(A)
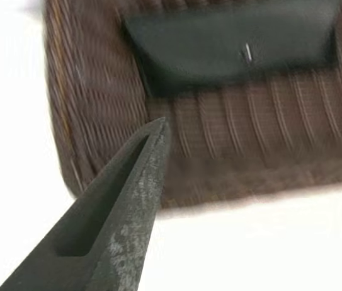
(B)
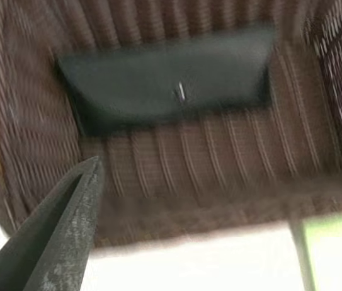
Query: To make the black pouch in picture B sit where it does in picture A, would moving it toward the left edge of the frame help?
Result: no
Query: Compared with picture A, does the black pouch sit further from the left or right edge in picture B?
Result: right
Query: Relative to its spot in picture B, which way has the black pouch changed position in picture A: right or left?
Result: right
